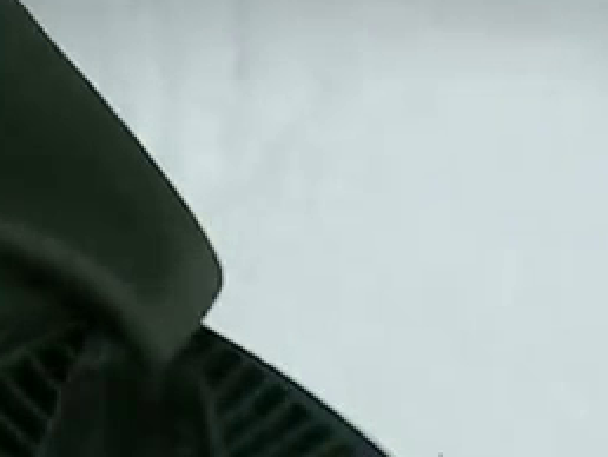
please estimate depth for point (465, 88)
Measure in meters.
roughly 0.187 meters
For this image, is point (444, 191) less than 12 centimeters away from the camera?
no
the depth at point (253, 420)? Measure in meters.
roughly 0.113 meters
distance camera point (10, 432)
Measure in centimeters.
roughly 10.6 centimeters
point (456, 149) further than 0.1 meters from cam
yes
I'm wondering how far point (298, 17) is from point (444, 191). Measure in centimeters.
roughly 4.0 centimeters
